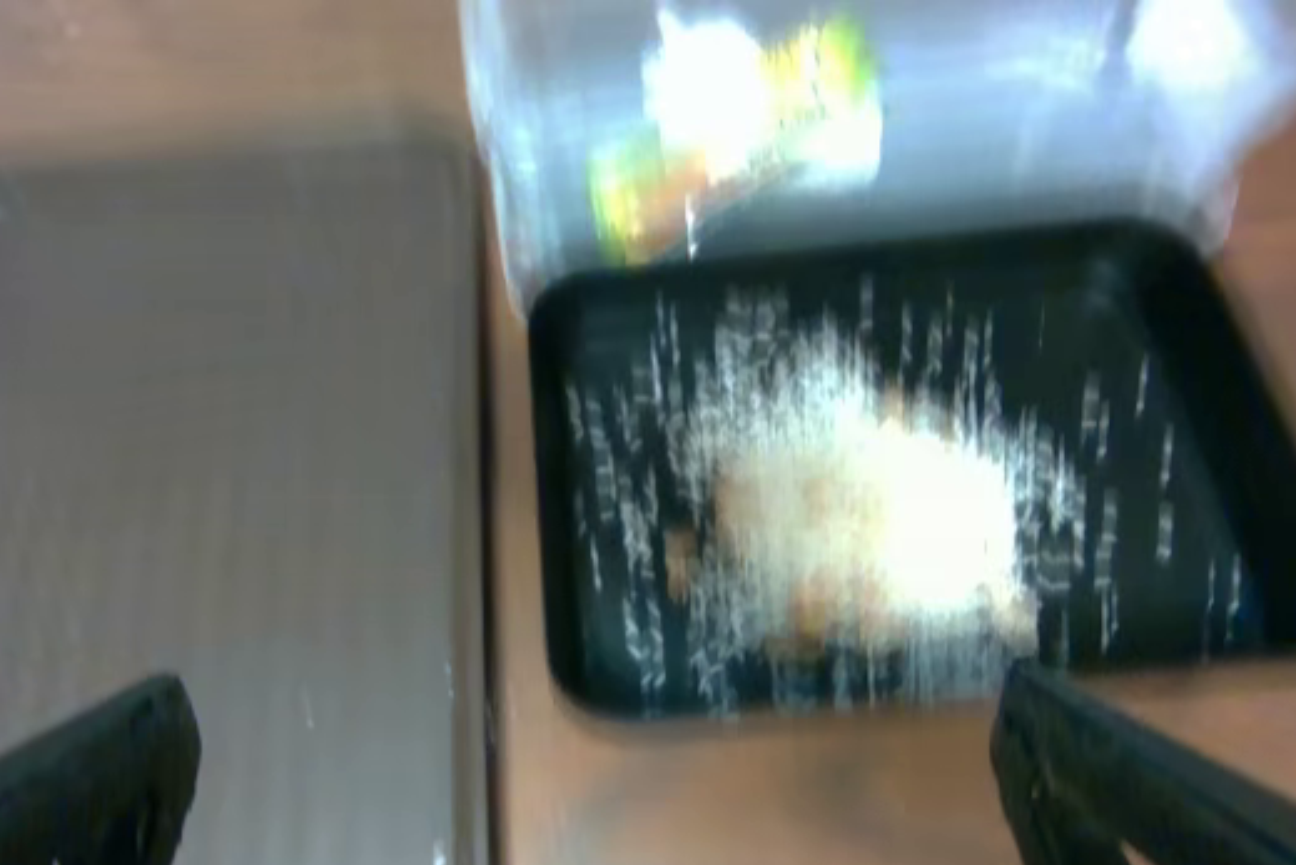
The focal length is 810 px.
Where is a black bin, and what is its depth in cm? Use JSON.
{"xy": [614, 499], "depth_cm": 33.4}
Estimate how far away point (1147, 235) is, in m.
0.326
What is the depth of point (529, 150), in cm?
40.6
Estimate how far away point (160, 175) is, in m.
0.425
